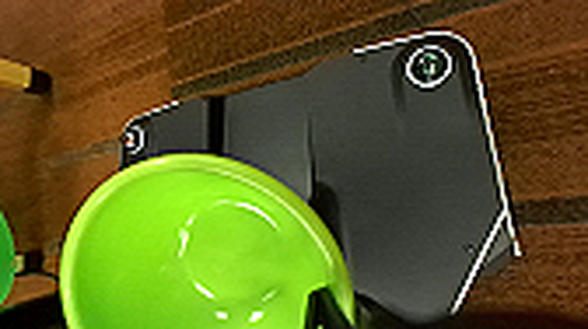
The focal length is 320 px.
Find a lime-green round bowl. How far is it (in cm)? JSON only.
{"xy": [201, 250], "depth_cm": 16.3}
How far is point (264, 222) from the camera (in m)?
0.158
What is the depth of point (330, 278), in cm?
14.3
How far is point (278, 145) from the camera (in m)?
0.522
